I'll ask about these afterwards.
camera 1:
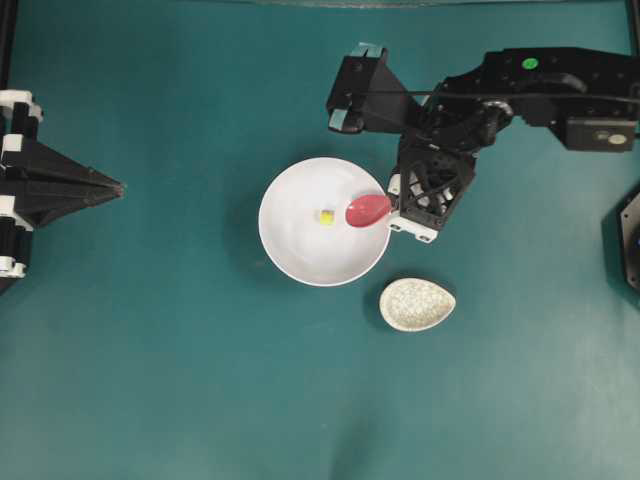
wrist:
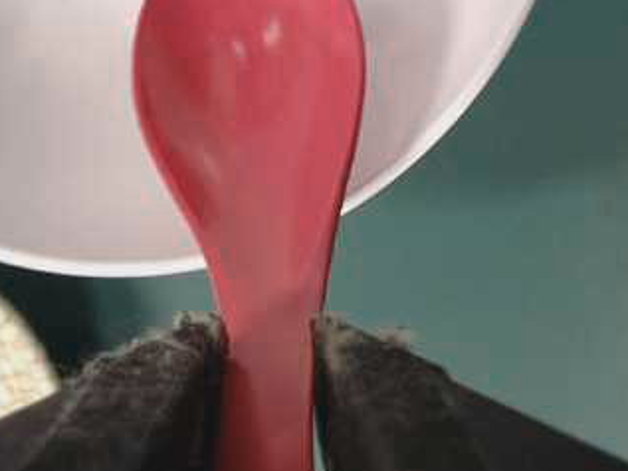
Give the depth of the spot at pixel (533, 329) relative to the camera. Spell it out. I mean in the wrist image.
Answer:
twenty-eight centimetres
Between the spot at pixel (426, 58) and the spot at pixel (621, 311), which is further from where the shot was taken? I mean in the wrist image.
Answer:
the spot at pixel (621, 311)
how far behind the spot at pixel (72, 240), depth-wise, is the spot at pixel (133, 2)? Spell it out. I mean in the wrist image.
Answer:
three centimetres
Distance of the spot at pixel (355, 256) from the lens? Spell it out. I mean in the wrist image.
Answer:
twenty-eight centimetres
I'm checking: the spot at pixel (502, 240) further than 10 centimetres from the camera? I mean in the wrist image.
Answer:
yes
